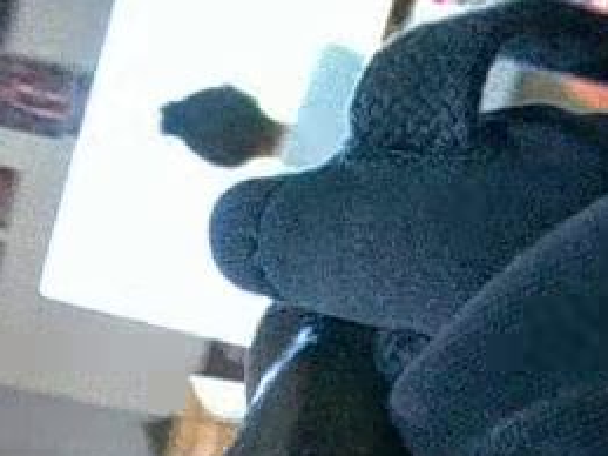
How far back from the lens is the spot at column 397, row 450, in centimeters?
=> About 6.3 centimeters.
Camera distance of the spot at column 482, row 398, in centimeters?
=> Approximately 6.2 centimeters.
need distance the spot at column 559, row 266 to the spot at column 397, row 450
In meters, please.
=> Around 0.016 meters, point to point.
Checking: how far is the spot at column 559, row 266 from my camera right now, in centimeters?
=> That's 6.1 centimeters.
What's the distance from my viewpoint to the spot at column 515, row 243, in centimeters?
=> The camera is 6.9 centimeters from the spot at column 515, row 243.
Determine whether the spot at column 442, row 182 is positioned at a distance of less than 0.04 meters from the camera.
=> no
